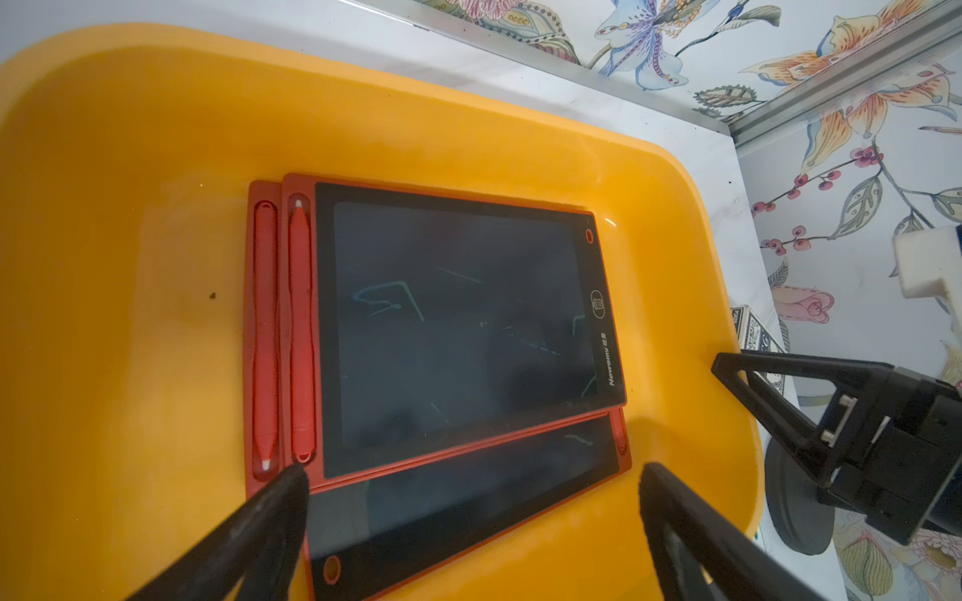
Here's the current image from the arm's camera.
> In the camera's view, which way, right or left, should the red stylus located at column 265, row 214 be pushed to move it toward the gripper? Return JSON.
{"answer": "right"}
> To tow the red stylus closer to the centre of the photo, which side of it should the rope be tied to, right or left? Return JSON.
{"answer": "right"}
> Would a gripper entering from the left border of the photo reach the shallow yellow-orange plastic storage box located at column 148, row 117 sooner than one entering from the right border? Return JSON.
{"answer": "yes"}
